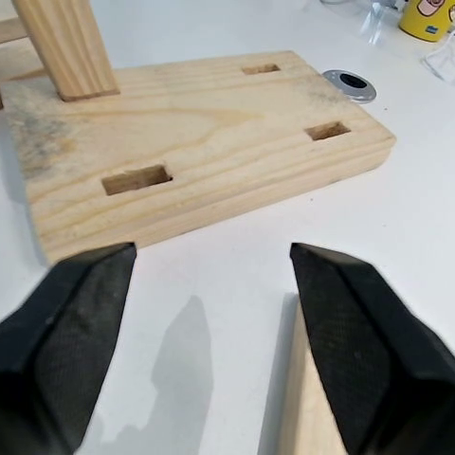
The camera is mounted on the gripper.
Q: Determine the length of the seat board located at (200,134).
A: ~0.236m.
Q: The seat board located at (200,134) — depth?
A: ~0.177m.
